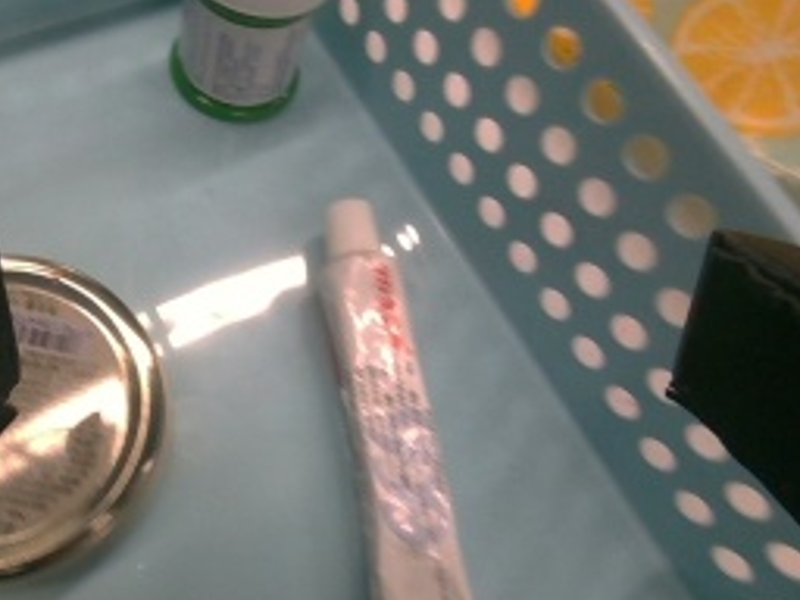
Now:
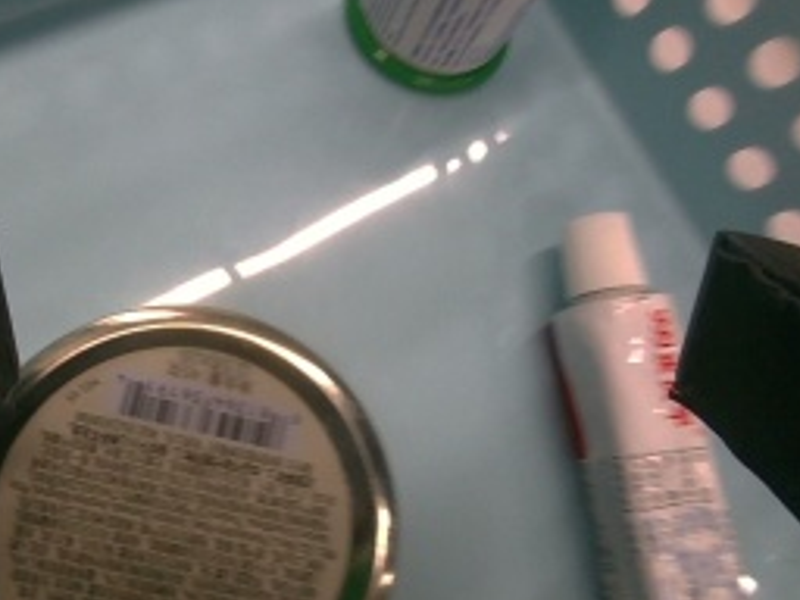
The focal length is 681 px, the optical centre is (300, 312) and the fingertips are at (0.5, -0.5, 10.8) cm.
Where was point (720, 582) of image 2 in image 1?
[423, 462]
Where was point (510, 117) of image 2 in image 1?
[298, 138]
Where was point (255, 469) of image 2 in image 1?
[55, 368]
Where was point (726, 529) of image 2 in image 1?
[429, 423]
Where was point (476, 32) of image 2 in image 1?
[252, 73]
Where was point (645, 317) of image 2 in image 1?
[373, 270]
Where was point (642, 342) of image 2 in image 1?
[369, 287]
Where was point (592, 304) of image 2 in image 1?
[339, 262]
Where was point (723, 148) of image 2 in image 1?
[444, 155]
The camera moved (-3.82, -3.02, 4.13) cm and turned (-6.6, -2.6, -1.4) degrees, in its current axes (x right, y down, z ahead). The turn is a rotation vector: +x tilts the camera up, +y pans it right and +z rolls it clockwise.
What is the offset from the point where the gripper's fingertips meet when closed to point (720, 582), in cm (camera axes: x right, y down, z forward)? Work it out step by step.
In image 1: (423, 462)
Lens distortion: small
With the camera's turn undone = (423, 462) rotated by (6.6, 2.6, 1.4) degrees = (450, 386)
Shift in x = 450 − 720 = -270 px
Pixels from centre = 450 − 300 = 150 px
Depth = (focal length × move right − pixels from centre × move ahead) / shift = (681 × (-3.82) − 150 × 4.13) / (-270) = (-2601.42 − 619.5) / (-270) = -3220.92 / (-270) = 11.9 cm
Right of the camera = (x − centre x) × depth / focal length = (720 − 300) × 11.9 / 681 = 7.3 cm
Down from the camera = (y − centre y) × depth / focal length = (582 − 312) × 11.9 / 681 = 4.7 cm
From the fingertips = (right, down, depth) − fingertips = (7.3, 4.7, 11.9) − (0.5, -0.5, 10.8) = (6.8, 5.2, 1.1) cm
Would the fingertips close on that exact spot? no
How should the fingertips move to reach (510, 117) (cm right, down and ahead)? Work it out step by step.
In image 1: (298, 138)
Lens distortion: small
With the camera's turn undone = (298, 138) rotated by (6.6, 2.6, 1.4) degrees = (335, 52)
Shift in x = 335 − 510 = -175 px
Pixels from centre = 335 − 300 = 35 px
Depth = (focal length × move right − pixels from centre × move ahead) / shift = (681 × (-3.82) − 35 × 4.13) / (-175) = (-2601.42 − 144.55) / (-175) = -2745.97 / (-175) = 15.7 cm
Right of the camera = (x − centre x) × depth / focal length = (510 − 300) × 15.7 / 681 = 4.8 cm
Down from the camera = (y − centre y) × depth / focal length = (117 − 312) × 15.7 / 681 = -4.5 cm
From the fingertips = (right, down, depth) − fingertips = (4.8, -4.5, 15.7) − (0.5, -0.5, 10.8) = (4.3, -4.0, 4.9) cm
Would the fingertips close on that exact spot? no
